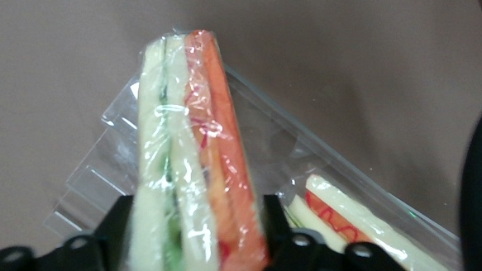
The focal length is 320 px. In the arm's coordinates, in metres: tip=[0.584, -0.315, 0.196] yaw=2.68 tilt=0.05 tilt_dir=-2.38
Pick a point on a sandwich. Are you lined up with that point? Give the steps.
Sandwich: pixel (193, 178)
Spot straight below the gripper: (201, 205)
Gap right in the picture ≈ -0.002 m
Gap up in the picture ≈ 0.021 m
Picture right, in the arm's axes = (cos(yaw), sin(yaw)) = (cos(2.68), sin(2.68)) = (-0.895, 0.445)
Picture up, in the arm's axes = (-sin(yaw), cos(yaw)) = (-0.445, -0.895)
Move = gap right * picture right + gap up * picture up = -0.002 * (-0.895, 0.445) + 0.021 * (-0.445, -0.895) = (-0.008, -0.020) m
Goal = tip + move = (0.584, -0.315) + (-0.008, -0.020) = (0.576, -0.335) m
Length of the move = sqrt((-0.008)^2 + (-0.020)^2) = 0.022 m
Lined up (within 0.02 m)? 0.022 >= 0.02, so no
